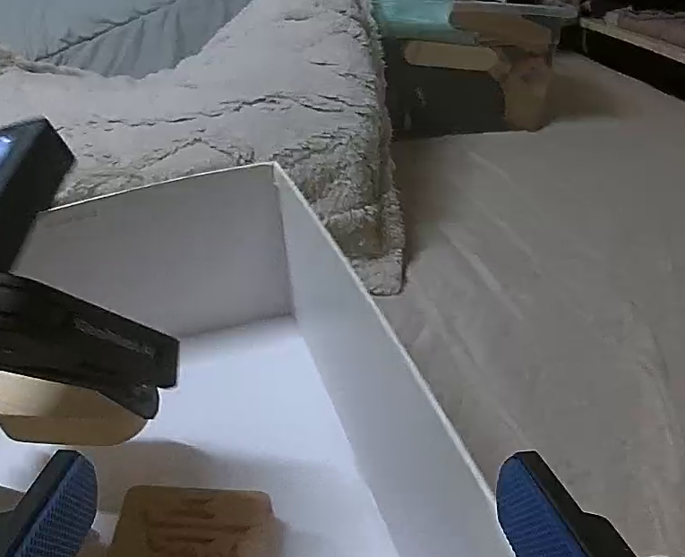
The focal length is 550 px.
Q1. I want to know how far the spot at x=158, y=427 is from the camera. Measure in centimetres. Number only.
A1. 30.7

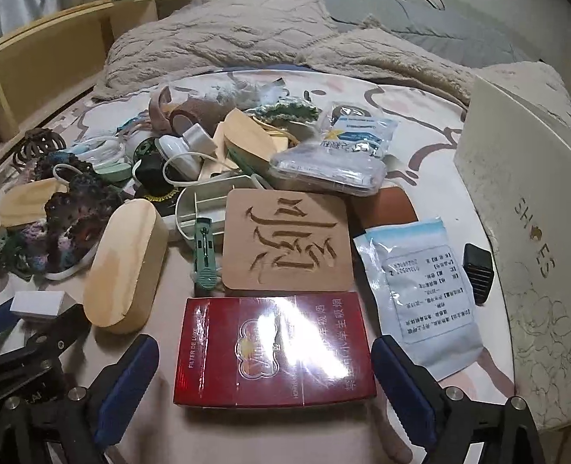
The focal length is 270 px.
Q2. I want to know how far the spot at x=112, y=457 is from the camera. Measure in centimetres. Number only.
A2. 7.8

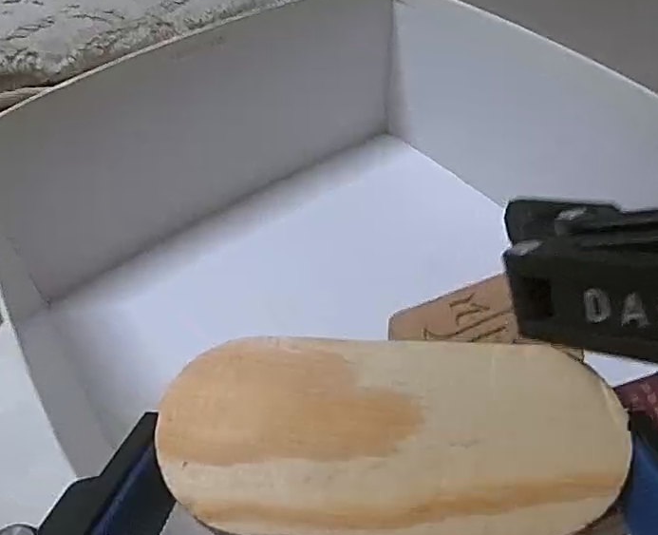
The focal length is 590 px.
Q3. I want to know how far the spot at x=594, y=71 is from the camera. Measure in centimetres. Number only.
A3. 24.2

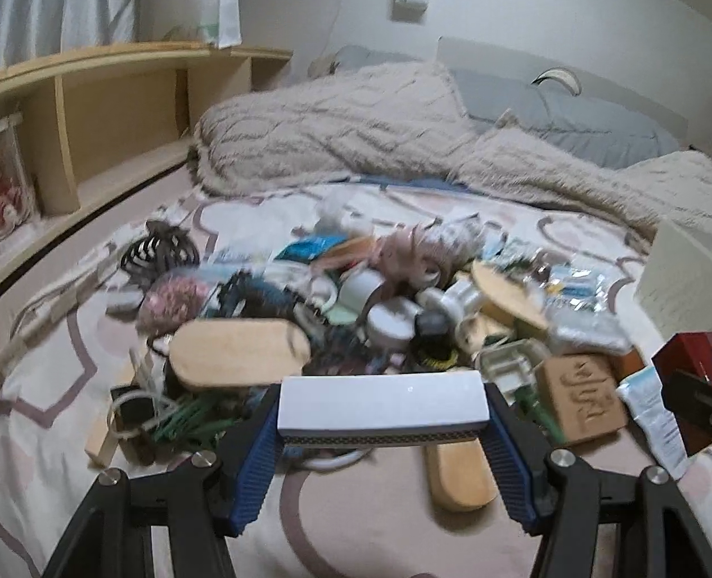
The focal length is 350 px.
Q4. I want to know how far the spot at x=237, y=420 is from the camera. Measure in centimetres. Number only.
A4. 18.4

